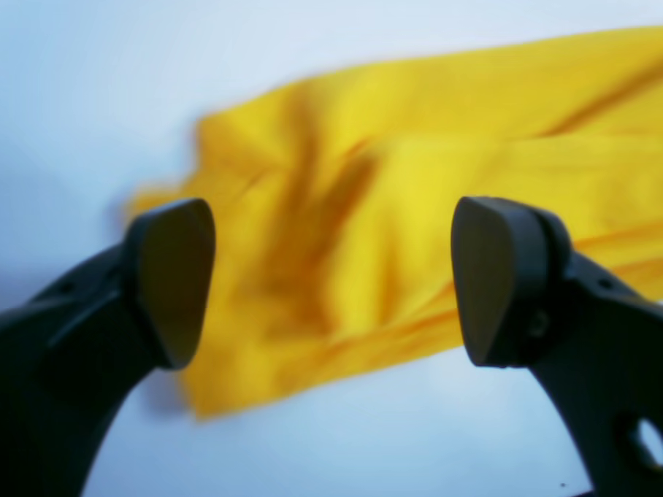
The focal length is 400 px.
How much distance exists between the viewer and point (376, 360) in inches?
8.27

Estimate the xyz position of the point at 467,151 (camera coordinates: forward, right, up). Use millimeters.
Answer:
(210, 73, 52)

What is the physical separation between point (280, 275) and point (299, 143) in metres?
0.068

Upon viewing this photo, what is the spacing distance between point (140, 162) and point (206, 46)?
6.9 cm

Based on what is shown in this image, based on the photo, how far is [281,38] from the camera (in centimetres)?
21.3

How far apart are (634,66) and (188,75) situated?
0.831ft

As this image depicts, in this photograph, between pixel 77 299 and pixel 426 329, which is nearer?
pixel 77 299

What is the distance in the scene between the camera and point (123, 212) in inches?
7.82

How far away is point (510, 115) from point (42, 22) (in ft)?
0.806

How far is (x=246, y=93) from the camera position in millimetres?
208

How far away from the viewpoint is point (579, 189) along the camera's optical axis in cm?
22.0

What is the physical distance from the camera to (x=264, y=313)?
0.656ft

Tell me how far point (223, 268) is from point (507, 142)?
165 millimetres

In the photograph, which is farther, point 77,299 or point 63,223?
point 63,223

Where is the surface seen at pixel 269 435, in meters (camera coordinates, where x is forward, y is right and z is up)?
(0.204, -0.032, -0.096)

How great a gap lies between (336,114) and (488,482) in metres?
0.217

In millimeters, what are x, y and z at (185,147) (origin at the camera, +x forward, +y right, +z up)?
(203, -74, 51)

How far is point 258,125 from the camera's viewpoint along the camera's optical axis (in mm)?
205

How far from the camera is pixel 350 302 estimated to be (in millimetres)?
196

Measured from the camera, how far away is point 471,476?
217 millimetres
